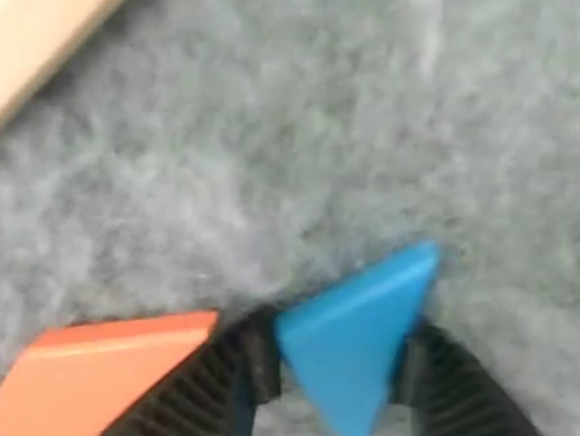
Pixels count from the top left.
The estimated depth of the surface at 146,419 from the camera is 0.095 m.
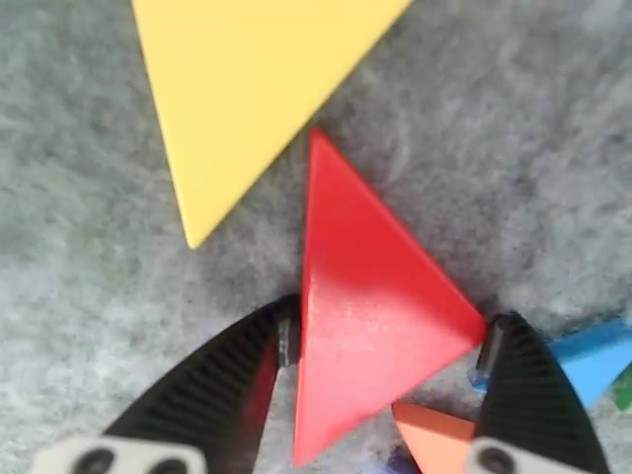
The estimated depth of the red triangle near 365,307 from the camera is 0.107 m.
